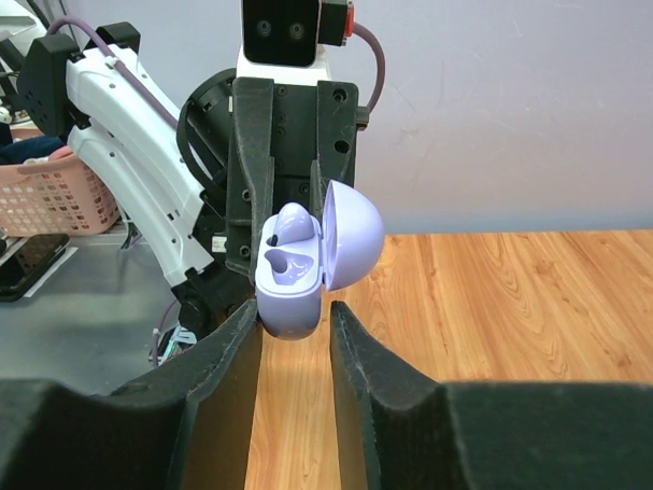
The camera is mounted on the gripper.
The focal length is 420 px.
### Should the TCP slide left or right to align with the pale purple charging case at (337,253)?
right

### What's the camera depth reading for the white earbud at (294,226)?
13.8 cm from the camera.

